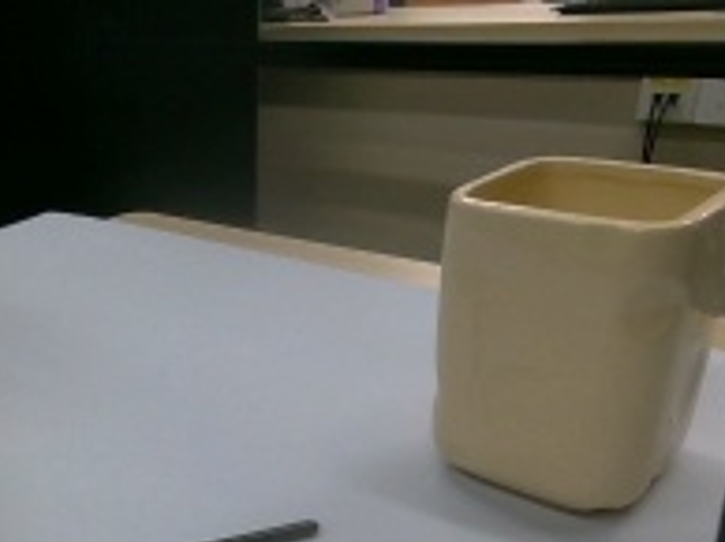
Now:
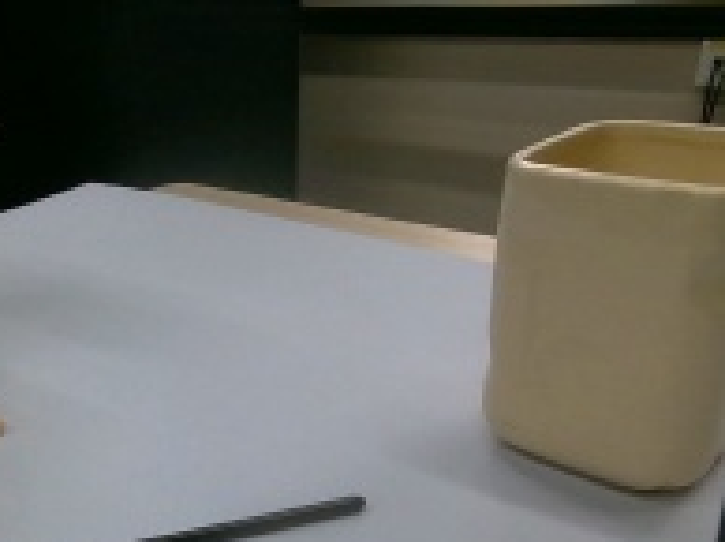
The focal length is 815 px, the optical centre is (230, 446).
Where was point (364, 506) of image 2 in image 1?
[317, 530]
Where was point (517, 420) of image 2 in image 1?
[465, 445]
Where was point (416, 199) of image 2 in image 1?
[373, 228]
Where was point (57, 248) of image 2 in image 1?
[17, 277]
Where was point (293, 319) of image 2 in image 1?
[250, 347]
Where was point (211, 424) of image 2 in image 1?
[169, 451]
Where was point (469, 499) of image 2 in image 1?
[420, 521]
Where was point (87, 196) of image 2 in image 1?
[47, 225]
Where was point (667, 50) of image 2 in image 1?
[608, 86]
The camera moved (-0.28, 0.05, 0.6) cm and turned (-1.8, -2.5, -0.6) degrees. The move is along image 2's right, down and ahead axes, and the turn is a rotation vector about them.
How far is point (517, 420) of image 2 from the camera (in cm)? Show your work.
Match in image 1: (465, 445)
Lens distortion: small
Without the rotation = (465, 445) rotated by (1.8, 2.5, 0.6) degrees = (504, 422)
Parallax in x = 504 − 517 = -13 px
Pixels from centre = 504 − 230 = 274 px
Depth = (focal length × move right − pixels from centre × move ahead) / parallax = (815 × (-0.28) − 274 × 0.6) / (-13) = (-228.2 − 164.4) / (-13) = -392.6 / (-13) = 30.2 cm
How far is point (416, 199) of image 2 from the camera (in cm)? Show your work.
Match in image 1: (373, 228)
Lens distortion: small
Without the rotation = (373, 228) rotated by (1.8, 2.5, 0.6) degrees = (414, 200)
Parallax in x = 414 − 416 = -2 px, too small to triangulate
Depth by eye ≈ 172.1 cm
